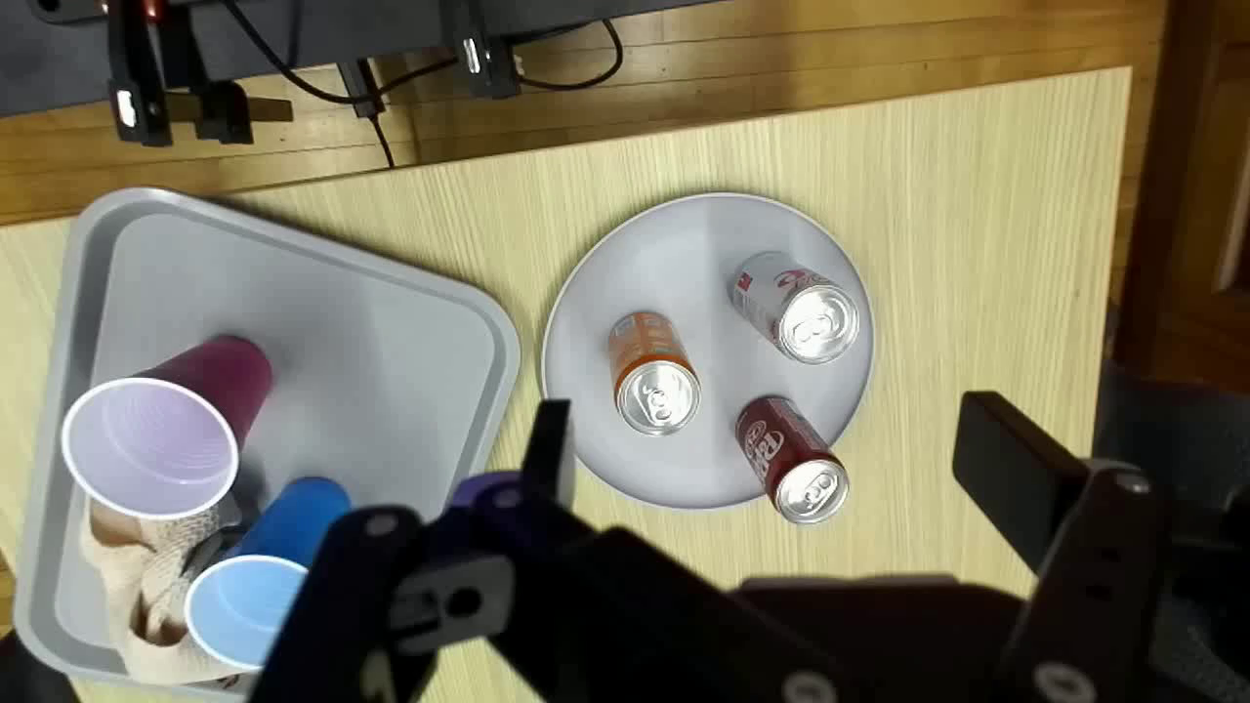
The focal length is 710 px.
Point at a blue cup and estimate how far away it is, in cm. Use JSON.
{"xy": [297, 522], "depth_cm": 49.4}
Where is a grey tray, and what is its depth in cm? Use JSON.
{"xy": [399, 372], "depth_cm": 54.0}
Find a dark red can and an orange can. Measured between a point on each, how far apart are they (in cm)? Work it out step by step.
Dark red can: at (777, 439), depth ≈ 52.3 cm
Orange can: at (645, 346), depth ≈ 47.6 cm
Gap in the image plane ≈ 12.0 cm
Depth gap = 52.3 − 47.6 = 4.7 cm
Straight-line distance = √(gap in the image plane² + depth gap²) = √(12.0² + 4.7²) = 12.9 cm
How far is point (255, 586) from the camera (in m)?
0.507
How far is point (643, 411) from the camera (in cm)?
46.4
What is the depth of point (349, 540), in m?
0.102
